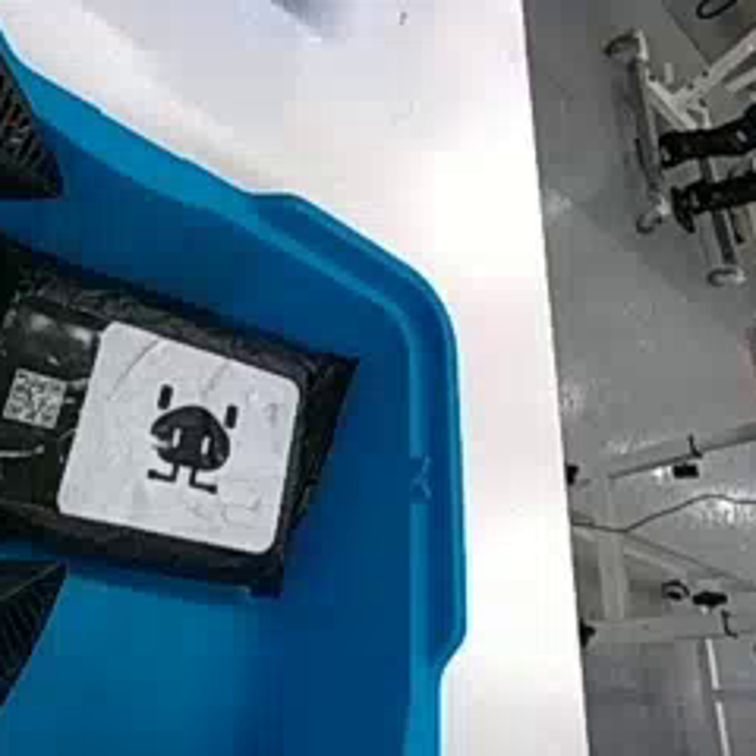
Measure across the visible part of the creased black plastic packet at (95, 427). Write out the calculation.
Actual size ~ 7.6 cm
Edges: (53, 545), (145, 294)
Size in the image = sqrt((145 - 53)**2 + (545 - 294)**2) = 267 px
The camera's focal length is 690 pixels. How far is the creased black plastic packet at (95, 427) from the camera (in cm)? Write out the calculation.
Depth = focal length * actual size / size in the image = 690 * 7.6 / 267 = 19.6 cm
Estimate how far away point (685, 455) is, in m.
1.059
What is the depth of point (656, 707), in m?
1.722
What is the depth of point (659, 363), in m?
2.422
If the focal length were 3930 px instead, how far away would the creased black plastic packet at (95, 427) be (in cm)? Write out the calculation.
Depth = focal length * actual size / size in the image = 3930 * 7.6 / 267 = 111.9 cm
